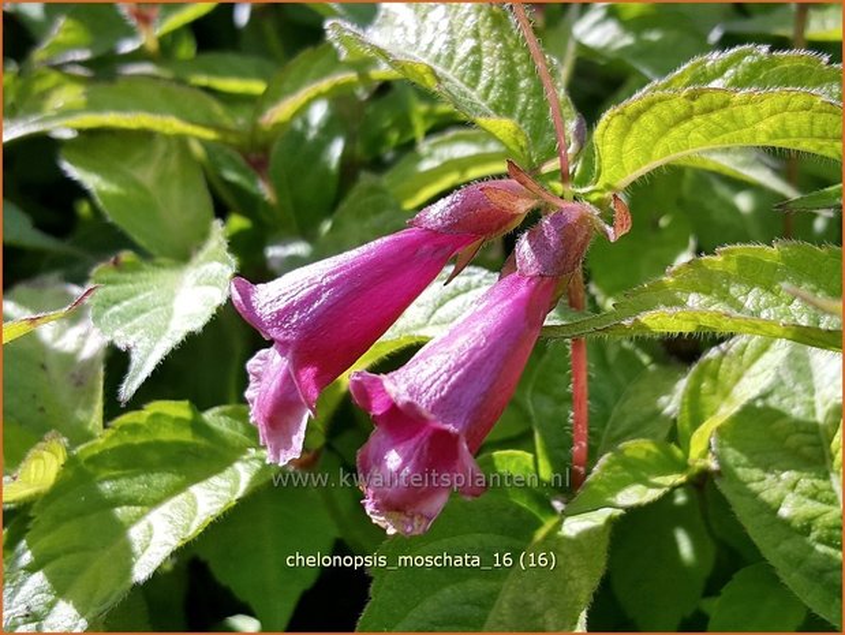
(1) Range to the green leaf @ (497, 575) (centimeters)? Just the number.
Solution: 21.1
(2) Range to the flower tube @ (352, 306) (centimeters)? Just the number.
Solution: 19.9
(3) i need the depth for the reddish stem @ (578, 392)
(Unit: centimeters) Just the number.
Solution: 21.6
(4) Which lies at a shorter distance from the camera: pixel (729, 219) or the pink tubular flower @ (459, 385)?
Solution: pink tubular flower @ (459, 385)
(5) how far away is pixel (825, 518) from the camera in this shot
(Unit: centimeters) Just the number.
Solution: 21.3
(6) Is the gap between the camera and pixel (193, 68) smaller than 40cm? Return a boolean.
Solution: true
